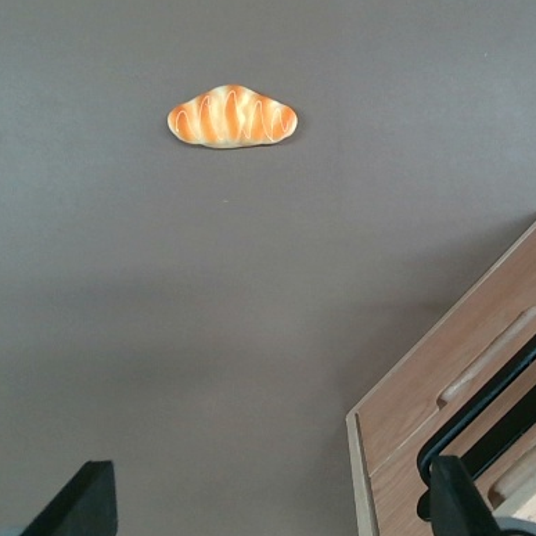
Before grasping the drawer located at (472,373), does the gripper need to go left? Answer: no
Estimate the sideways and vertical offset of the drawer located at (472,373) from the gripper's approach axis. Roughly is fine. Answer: right 15 centimetres, down 8 centimetres
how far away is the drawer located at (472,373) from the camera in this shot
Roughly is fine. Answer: about 44 centimetres
